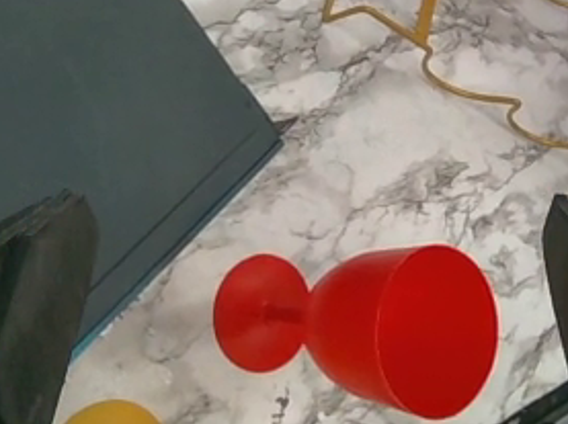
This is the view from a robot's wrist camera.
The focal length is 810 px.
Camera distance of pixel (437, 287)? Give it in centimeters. Roughly 43.1 centimetres.
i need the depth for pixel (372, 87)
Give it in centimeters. Somewhere near 60.5 centimetres.
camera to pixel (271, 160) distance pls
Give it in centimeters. Somewhere near 55.1 centimetres.
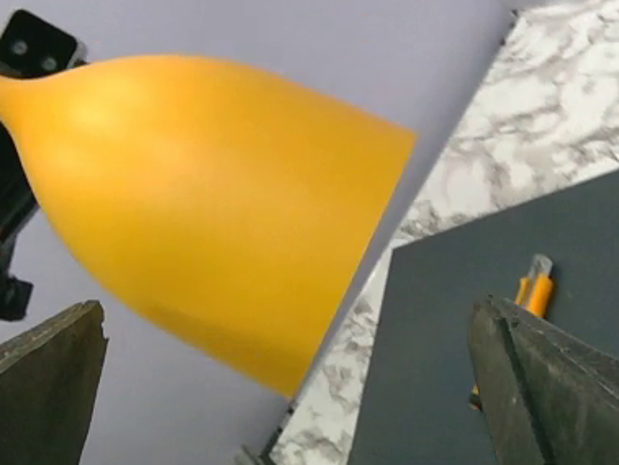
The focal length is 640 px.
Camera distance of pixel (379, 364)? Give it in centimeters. Roughly 68.7 centimetres.
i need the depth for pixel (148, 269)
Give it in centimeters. Somewhere near 14.5 centimetres.
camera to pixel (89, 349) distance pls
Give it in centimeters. Somewhere near 13.8 centimetres.
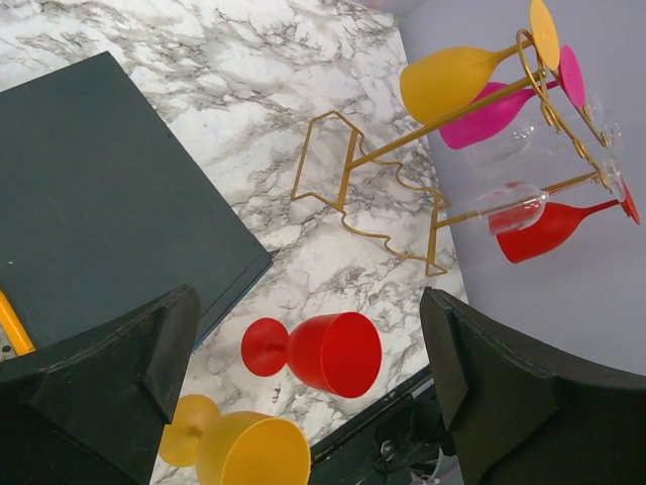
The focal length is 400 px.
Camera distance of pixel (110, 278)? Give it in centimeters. Roughly 37.3 centimetres.
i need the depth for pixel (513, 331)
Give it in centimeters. Somewhere near 9.8 centimetres.
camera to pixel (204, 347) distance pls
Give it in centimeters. Somewhere near 46.7 centimetres.
